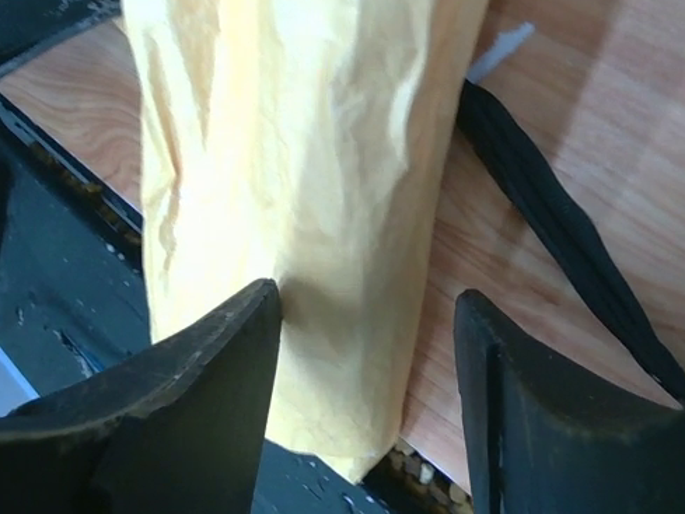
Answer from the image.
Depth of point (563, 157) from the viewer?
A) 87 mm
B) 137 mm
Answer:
B) 137 mm
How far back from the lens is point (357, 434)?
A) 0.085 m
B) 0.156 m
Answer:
B) 0.156 m
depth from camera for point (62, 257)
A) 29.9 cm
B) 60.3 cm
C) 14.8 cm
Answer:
A) 29.9 cm
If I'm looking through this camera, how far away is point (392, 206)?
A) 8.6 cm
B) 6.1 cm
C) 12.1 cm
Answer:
C) 12.1 cm
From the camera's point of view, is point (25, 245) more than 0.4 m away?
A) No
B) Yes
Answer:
A) No
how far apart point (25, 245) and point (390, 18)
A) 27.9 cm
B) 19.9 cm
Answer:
A) 27.9 cm
